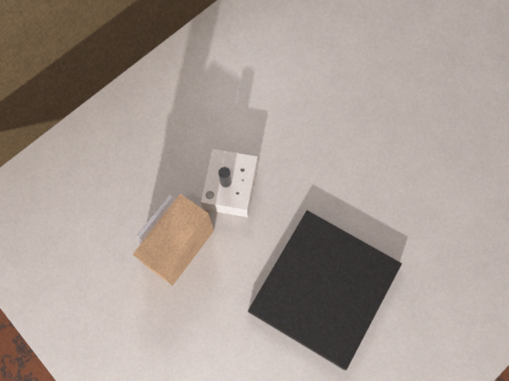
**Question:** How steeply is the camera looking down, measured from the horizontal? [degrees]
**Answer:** 73

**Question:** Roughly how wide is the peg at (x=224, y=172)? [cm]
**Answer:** 2.1

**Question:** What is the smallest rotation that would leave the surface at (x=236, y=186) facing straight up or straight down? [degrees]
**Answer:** 0

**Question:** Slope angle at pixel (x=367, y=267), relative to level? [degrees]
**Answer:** 0

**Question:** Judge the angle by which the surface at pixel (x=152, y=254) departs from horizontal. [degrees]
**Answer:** 0

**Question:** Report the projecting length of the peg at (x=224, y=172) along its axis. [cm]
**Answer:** 5.2

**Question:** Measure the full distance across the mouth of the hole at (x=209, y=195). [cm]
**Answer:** 1.6

